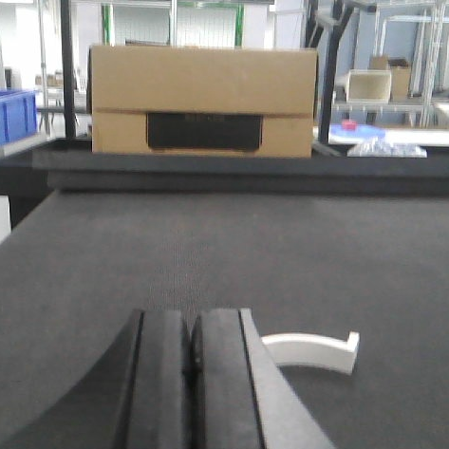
The white curved strip located at <311, 350> doesn't move. Which way, right or left, does the blue bin located at <4, 114> need to travel in the image to reach it?
Right
With the cardboard box located at <178, 100> as reference, answer right or left: where is the blue bin located at <4, 114> in the image?
Left
In image coordinates, must the cardboard box located at <178, 100> move up or down to reach the white curved strip located at <311, 350>?
Down
Compared with the white curved strip located at <311, 350>, is the blue bin located at <4, 114> down or up in the picture?
Up
Quick check: is the cardboard box located at <178, 100> too wide for fingers that open to 36 cm? Write 1 for yes and 0 for no.
0
depth check: moving the blue bin located at <4, 114> to the white curved strip located at <311, 350>, does it go closer to the camera or farther from it?
Closer
